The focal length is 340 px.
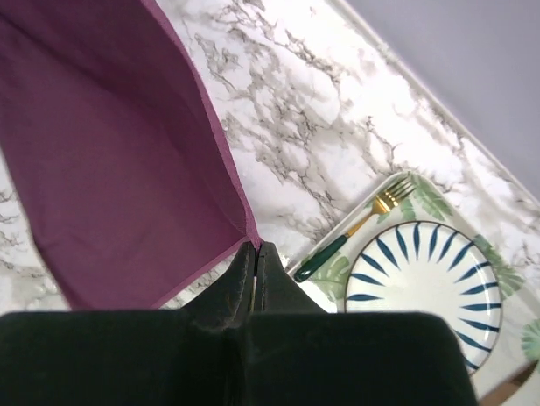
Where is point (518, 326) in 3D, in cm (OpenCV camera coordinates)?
(32.6, 16.2, 44.1)

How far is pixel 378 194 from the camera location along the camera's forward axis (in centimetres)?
44.5

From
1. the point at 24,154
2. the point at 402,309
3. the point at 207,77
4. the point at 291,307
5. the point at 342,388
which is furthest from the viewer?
the point at 207,77

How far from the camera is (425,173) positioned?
46.2 cm

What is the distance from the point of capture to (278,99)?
1.498 feet

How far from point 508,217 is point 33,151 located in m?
0.590

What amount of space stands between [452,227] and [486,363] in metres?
0.178

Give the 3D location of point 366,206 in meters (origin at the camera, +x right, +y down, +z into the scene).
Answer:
(0.125, 0.005, 0.445)

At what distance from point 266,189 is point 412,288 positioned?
0.222m

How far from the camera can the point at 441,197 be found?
44.2 cm

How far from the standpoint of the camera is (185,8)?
461 millimetres

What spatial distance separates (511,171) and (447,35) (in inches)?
8.37

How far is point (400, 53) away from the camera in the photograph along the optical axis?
0.474 metres

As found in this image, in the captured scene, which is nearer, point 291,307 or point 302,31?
point 291,307

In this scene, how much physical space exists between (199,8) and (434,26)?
0.988 feet

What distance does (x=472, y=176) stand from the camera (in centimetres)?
46.7

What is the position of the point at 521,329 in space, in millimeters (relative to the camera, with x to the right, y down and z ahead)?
(330, 165, 441)

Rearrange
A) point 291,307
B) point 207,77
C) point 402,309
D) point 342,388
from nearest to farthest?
1. point 342,388
2. point 291,307
3. point 402,309
4. point 207,77

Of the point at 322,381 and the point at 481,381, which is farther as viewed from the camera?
the point at 481,381

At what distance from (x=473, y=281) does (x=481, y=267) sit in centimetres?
2.1

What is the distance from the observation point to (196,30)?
0.458 metres

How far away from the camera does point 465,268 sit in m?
0.435

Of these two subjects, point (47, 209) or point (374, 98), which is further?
point (374, 98)
